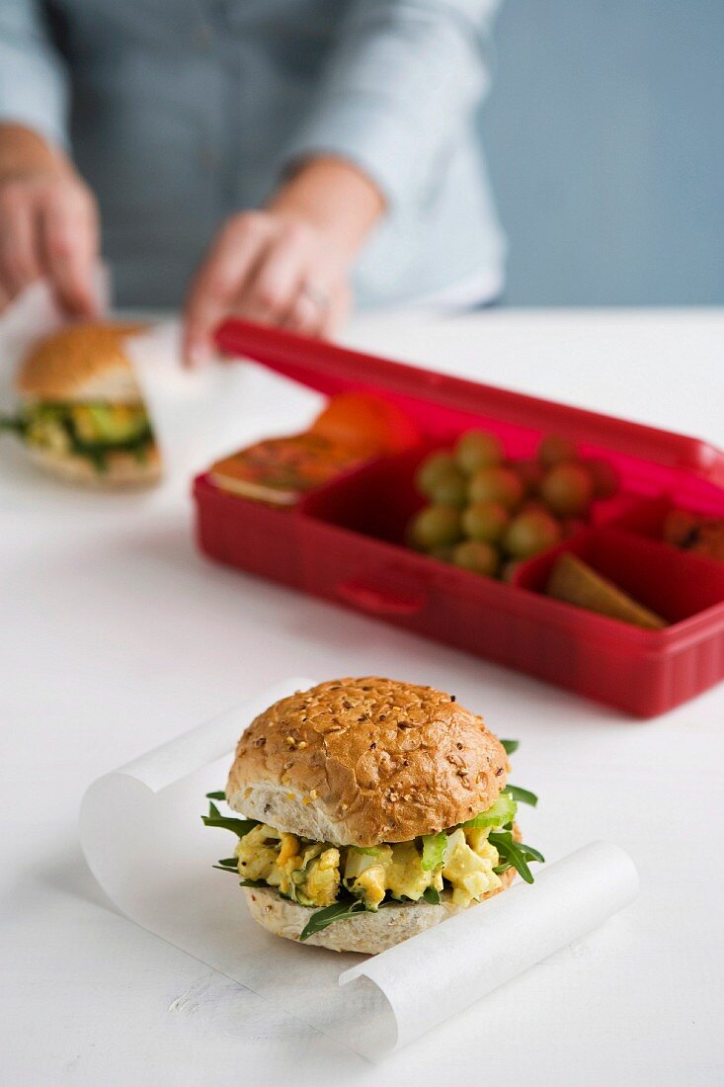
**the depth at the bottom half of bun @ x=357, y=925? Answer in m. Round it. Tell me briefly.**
0.69 metres, roughly.

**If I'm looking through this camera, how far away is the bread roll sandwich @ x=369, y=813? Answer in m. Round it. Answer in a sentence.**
Its depth is about 0.68 metres.

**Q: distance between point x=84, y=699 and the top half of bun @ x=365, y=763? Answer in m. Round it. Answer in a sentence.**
It's about 0.24 metres.

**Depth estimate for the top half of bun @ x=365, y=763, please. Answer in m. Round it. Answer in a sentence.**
The depth is 0.69 metres.

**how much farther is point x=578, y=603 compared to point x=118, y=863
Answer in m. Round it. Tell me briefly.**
About 0.15 metres further away.

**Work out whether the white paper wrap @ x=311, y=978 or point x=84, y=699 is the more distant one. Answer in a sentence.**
Point x=84, y=699 is deeper.

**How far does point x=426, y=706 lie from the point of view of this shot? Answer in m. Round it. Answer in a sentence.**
I'd estimate 0.72 metres.

